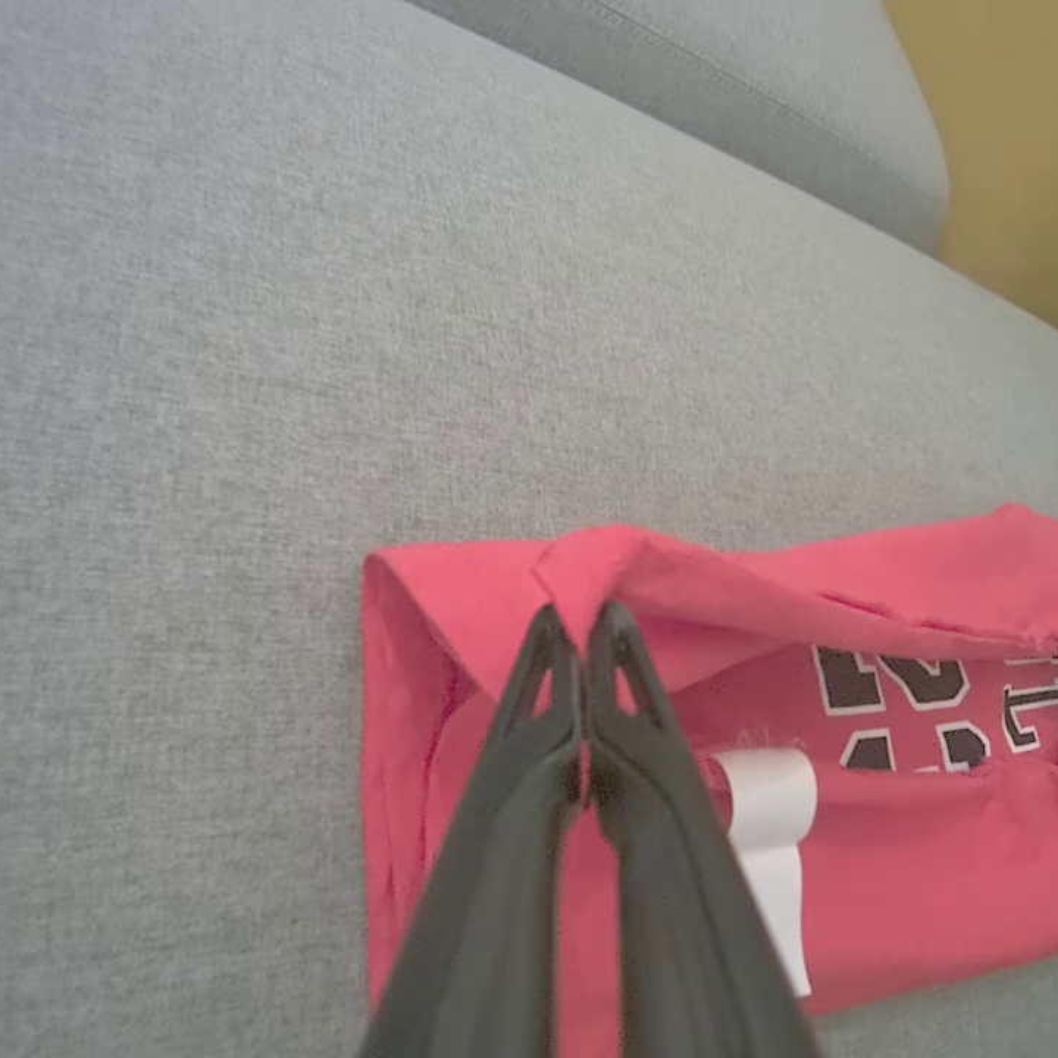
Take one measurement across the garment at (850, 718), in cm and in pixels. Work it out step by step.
Real size ≈ 12.9 cm
Endpoints: (842, 540), (865, 1000)
Apparent size = sqrt((865 - 842)^2 + (1000 - 540)^2) = 461 px
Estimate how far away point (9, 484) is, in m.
0.138
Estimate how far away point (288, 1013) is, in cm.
13.3
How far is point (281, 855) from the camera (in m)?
0.140
